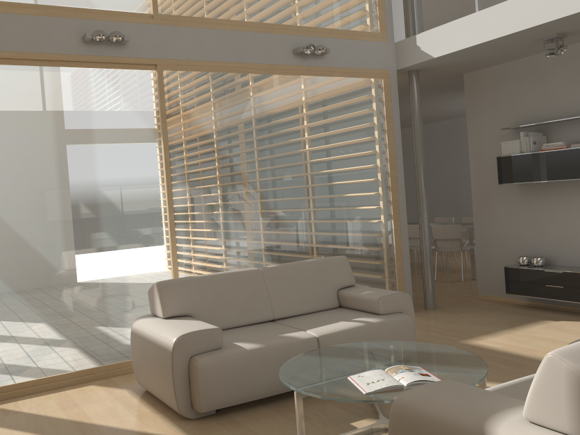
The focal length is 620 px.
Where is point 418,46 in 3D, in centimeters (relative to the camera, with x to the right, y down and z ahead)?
(135, -180, 650)

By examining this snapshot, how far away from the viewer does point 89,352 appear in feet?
16.6

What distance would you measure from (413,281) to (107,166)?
5413 millimetres

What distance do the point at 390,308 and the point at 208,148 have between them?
2181 mm

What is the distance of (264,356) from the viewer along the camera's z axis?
4.12m

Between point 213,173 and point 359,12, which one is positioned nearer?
point 213,173

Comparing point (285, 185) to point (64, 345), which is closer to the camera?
point (64, 345)

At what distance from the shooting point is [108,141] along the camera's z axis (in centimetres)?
517

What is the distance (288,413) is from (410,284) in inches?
127

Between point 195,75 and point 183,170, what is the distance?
2.89ft

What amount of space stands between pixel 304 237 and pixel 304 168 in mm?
695

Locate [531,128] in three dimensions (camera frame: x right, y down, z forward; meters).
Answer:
(2.61, -0.97, 6.71)

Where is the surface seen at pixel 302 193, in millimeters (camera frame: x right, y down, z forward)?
(127, -237, 6162)

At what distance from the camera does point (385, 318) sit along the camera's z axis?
15.6ft

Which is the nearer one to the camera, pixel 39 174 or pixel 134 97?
pixel 39 174

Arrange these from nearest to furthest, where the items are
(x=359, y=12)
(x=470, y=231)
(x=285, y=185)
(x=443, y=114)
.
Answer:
(x=285, y=185) < (x=359, y=12) < (x=470, y=231) < (x=443, y=114)

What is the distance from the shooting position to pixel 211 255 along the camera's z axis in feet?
18.5

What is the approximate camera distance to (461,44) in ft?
19.7

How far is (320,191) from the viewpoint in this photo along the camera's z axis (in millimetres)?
6280

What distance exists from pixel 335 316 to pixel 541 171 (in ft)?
9.49

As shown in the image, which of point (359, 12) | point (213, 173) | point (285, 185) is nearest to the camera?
point (213, 173)

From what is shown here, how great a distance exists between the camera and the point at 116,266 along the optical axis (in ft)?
17.0

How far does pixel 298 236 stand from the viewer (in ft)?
20.1
